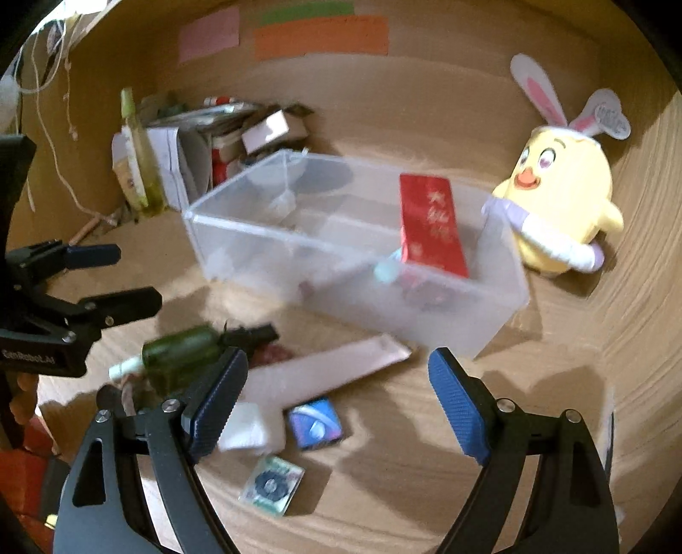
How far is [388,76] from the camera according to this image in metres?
0.273

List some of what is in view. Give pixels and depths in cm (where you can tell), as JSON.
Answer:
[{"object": "clear box", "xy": [491, 315]}, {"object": "wall notes", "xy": [322, 37]}, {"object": "red packet", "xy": [431, 226], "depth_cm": 22.7}]

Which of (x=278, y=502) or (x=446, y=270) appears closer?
(x=278, y=502)

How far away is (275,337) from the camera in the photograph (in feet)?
0.574

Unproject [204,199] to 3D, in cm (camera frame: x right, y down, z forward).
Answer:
(-11.4, -7.1, 19.9)

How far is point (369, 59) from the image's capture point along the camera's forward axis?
261 mm

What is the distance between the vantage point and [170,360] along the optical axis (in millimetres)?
132

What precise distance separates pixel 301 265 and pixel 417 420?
130 millimetres

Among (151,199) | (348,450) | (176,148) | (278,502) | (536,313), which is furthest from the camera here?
(151,199)

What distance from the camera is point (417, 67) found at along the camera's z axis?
251mm

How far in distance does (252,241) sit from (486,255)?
0.696 feet

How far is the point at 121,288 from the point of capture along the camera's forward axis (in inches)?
8.94

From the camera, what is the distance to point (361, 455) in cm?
13.3

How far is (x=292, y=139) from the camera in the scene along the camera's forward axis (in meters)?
0.345

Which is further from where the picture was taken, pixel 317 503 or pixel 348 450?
pixel 348 450

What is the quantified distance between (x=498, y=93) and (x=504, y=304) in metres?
0.309

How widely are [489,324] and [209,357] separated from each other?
6.92 inches

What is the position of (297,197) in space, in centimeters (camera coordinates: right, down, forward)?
(-5.1, -11.0, 32.7)
